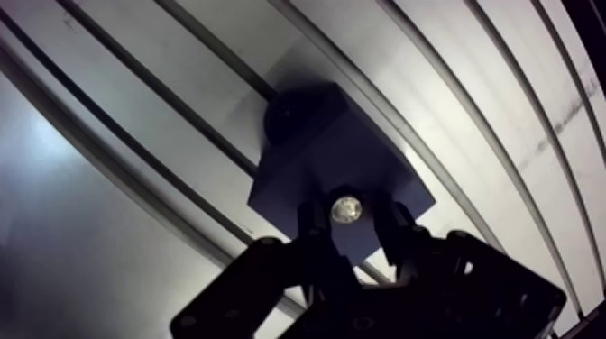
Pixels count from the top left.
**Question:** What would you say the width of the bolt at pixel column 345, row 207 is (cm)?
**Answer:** 1.7 cm.

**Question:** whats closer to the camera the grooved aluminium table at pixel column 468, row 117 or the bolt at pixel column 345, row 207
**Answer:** The bolt.

